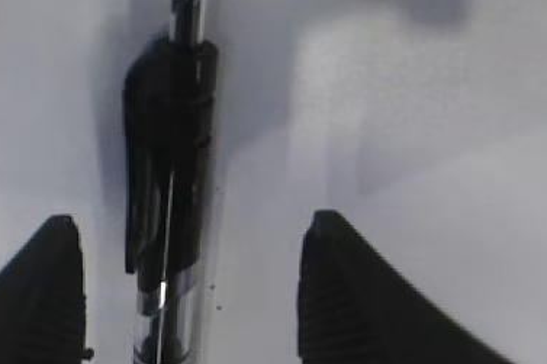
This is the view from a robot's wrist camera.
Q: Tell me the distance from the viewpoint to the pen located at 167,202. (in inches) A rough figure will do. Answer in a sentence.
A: It's roughly 5 inches from the lens.
